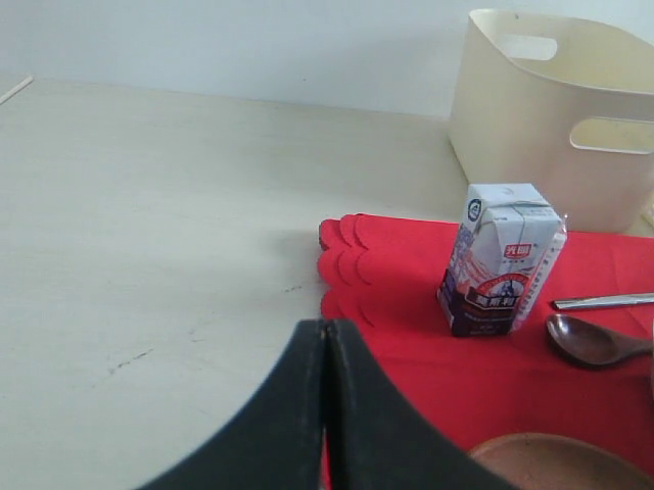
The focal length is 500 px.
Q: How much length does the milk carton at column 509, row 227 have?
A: About 10.6 centimetres.
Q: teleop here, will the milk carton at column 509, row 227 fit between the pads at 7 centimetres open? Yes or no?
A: Yes.
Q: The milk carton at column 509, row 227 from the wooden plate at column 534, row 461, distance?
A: About 12.9 centimetres.
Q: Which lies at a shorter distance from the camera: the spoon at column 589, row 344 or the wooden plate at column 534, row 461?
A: The wooden plate.
